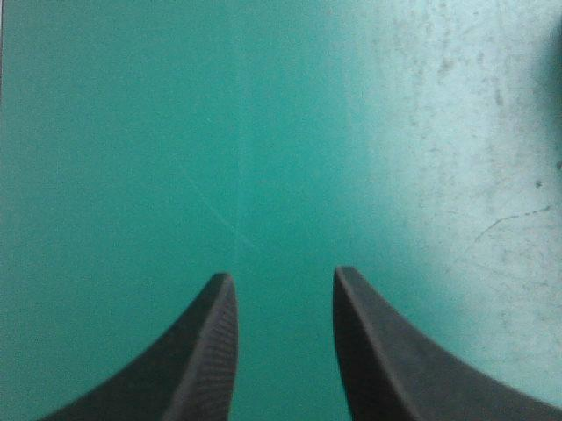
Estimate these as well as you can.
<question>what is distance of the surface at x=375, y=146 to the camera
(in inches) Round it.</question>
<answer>Close to 10 inches.</answer>
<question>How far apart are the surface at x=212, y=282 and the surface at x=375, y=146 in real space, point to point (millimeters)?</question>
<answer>Estimated: 165 millimeters.</answer>
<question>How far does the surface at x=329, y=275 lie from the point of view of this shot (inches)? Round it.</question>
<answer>Looks like 10 inches.</answer>
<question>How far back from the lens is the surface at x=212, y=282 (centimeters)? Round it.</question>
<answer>The camera is 11 centimeters from the surface at x=212, y=282.</answer>
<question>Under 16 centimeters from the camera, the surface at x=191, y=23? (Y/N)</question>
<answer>N</answer>
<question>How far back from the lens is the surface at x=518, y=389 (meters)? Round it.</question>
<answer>It's roughly 0.21 meters from the lens.</answer>
